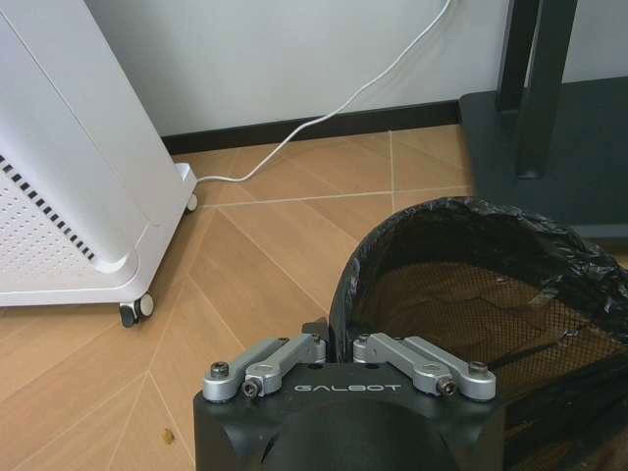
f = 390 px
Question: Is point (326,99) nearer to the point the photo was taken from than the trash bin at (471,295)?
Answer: nope

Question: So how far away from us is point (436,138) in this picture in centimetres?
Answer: 91.1

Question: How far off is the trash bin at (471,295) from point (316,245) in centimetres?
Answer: 46.7

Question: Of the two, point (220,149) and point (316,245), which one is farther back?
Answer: point (220,149)

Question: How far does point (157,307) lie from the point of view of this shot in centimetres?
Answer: 72.3

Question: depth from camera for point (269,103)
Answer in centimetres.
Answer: 95.7

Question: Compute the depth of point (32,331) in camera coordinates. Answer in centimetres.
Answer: 74.0

